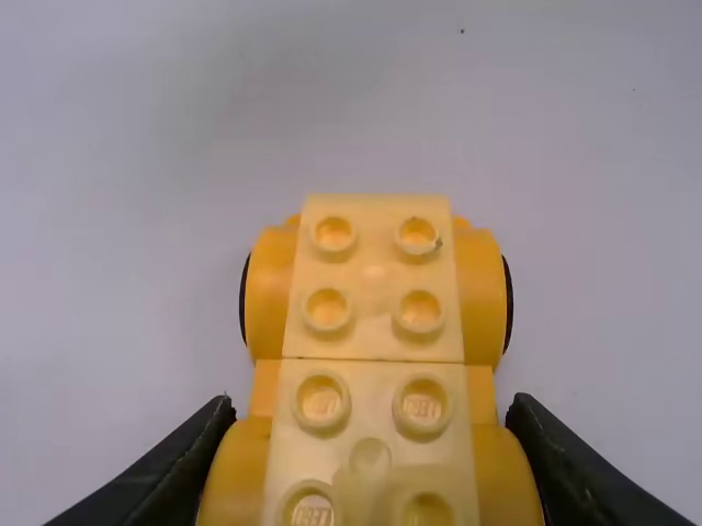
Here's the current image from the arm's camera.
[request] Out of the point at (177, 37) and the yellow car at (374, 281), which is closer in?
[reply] That would be the yellow car at (374, 281).
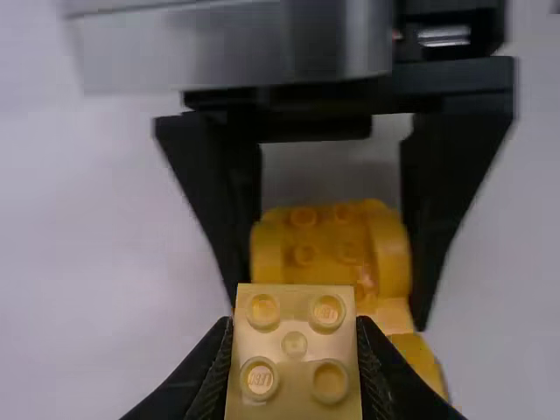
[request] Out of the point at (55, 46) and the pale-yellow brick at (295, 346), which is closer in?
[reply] That would be the pale-yellow brick at (295, 346).
